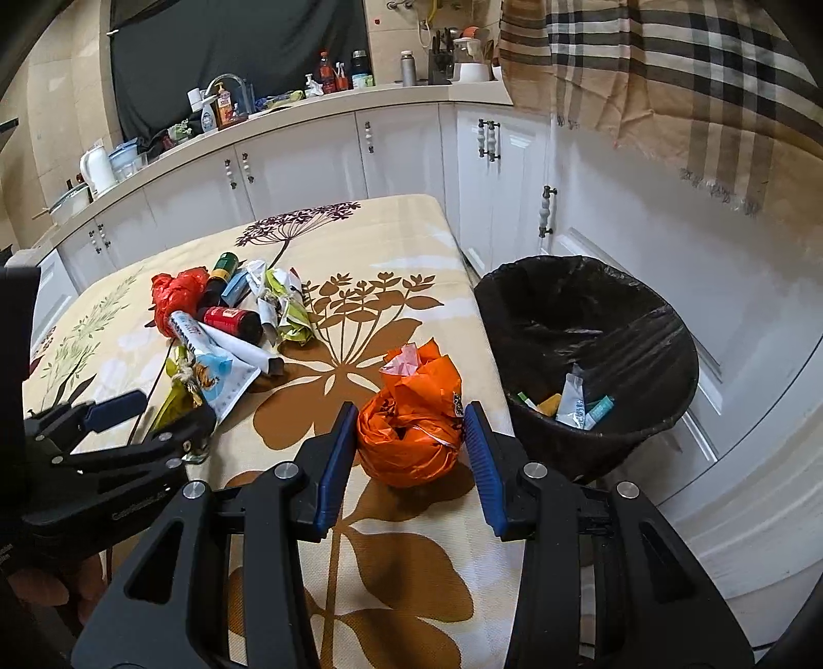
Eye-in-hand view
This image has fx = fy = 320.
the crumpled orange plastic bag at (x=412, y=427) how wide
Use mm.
I'd estimate 38 mm.
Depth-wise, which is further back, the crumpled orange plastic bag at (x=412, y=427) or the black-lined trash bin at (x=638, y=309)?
The black-lined trash bin is the farther one.
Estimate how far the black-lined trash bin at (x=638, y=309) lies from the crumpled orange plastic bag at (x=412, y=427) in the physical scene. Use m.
Just about 0.374 m.
